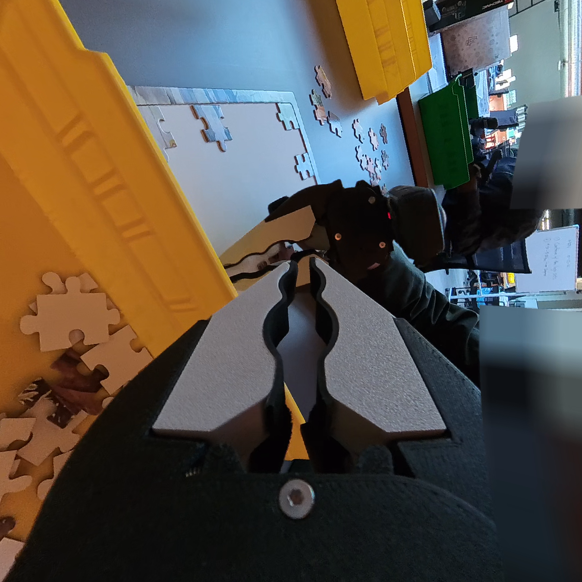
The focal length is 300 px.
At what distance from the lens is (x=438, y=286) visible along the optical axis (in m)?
4.137

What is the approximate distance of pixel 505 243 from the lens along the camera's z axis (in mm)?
1175

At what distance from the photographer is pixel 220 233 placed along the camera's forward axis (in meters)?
0.283

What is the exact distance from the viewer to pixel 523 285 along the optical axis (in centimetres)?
373.0

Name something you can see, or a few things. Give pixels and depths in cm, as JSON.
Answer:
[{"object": "yellow bin", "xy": [103, 203], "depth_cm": 15.6}]

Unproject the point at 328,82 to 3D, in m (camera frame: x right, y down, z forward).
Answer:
(0.062, -0.329, 0.470)

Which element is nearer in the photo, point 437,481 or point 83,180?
point 437,481

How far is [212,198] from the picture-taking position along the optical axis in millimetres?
278

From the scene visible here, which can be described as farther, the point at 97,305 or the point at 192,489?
the point at 97,305

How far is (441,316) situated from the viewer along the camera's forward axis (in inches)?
17.17

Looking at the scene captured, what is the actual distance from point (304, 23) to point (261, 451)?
54.0 centimetres

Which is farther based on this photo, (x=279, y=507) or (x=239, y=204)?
(x=239, y=204)

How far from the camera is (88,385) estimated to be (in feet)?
0.624

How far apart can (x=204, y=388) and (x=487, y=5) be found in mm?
1507

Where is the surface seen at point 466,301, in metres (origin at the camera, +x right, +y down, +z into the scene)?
(2.715, 0.156, 4.451)

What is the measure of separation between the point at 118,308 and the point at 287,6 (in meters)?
0.445

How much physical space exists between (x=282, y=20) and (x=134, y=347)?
1.418 feet

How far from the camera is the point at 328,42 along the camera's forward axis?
481 mm
